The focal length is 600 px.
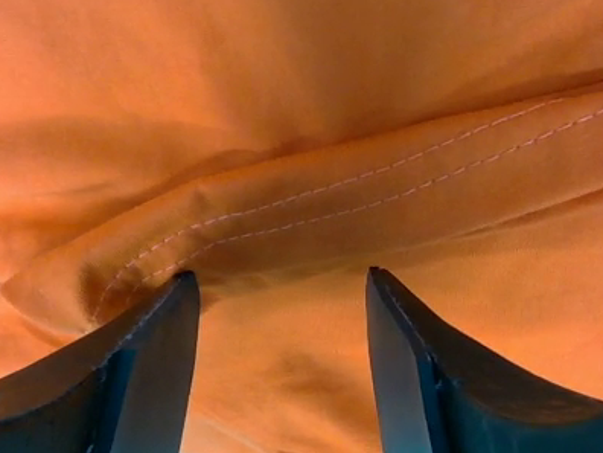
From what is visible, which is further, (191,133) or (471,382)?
(191,133)

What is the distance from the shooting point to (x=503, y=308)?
16.3cm

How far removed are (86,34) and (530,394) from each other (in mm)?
107

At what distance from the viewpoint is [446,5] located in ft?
0.367

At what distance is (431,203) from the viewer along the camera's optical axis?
13.1 centimetres

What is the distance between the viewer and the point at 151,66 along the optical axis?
12.7 cm

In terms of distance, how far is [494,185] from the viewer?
0.415ft

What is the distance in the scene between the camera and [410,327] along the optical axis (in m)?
0.104

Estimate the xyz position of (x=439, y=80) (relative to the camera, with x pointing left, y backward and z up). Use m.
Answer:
(-0.028, -0.122, 0.030)

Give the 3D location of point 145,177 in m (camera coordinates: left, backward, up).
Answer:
(0.037, -0.144, 0.012)

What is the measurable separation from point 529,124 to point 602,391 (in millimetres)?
96

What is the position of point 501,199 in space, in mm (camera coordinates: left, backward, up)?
(-42, -127, 6)

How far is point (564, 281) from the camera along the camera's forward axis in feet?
0.510

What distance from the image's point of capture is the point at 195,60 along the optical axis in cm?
12.5

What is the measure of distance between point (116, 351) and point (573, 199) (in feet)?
0.339

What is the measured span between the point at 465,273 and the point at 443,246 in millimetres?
14

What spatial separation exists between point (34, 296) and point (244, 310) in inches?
2.17

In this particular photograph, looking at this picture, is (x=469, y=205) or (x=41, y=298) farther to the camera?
(x=41, y=298)

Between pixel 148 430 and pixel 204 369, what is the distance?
77 mm

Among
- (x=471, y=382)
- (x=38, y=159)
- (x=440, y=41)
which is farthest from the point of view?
(x=38, y=159)

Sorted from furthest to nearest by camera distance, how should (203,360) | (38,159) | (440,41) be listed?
(203,360) → (38,159) → (440,41)

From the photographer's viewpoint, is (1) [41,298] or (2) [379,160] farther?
(1) [41,298]

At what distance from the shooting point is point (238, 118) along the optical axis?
132 mm
